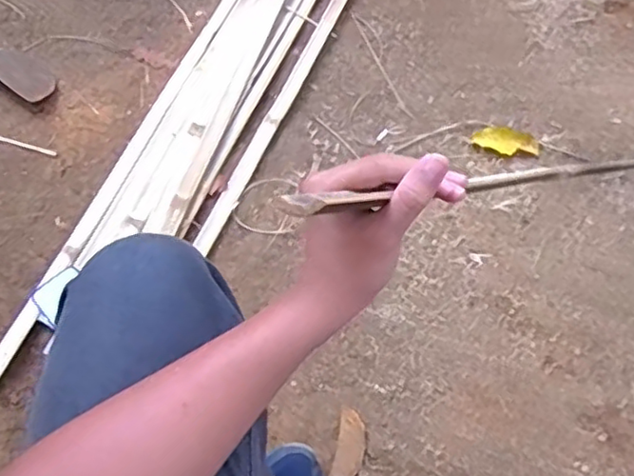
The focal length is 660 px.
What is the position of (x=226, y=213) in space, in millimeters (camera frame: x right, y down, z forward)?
(-140, -37, 1003)

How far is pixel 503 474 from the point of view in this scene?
0.848 m

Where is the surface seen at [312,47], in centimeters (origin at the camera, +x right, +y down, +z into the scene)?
(-0.9, -33.5, 114.9)

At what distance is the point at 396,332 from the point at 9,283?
571 mm

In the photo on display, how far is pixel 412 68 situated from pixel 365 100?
0.109 meters

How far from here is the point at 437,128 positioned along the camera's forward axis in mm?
1094

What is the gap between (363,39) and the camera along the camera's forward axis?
46.01 inches

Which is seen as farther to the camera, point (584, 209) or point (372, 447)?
point (584, 209)

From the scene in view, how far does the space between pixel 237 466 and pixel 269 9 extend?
896mm

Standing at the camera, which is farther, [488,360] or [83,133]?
[83,133]

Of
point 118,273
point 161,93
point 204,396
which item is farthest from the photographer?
point 161,93

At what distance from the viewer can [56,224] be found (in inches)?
38.25

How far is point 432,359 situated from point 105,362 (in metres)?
0.540

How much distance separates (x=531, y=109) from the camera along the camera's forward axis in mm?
1106

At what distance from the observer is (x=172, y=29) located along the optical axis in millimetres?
1173

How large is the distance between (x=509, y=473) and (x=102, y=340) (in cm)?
58.7

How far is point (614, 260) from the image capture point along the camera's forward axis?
38.76 inches

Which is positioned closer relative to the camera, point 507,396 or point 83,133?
point 507,396

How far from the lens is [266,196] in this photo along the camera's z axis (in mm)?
1016

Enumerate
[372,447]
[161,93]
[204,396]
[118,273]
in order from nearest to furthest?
1. [204,396]
2. [118,273]
3. [372,447]
4. [161,93]

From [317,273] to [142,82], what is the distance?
81.2cm

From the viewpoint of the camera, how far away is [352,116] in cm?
110.1

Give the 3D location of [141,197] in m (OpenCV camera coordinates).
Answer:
(-0.272, -0.062, 0.994)
